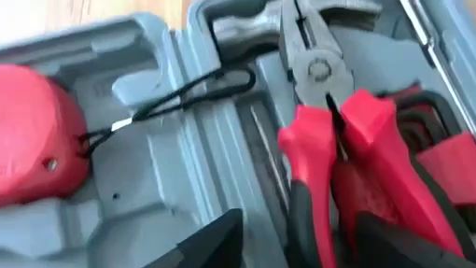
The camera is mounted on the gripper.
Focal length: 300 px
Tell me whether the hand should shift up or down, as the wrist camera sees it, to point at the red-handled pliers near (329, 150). up
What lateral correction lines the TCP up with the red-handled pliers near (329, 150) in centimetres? right by 0.8
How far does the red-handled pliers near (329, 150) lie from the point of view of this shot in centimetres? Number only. 9.4
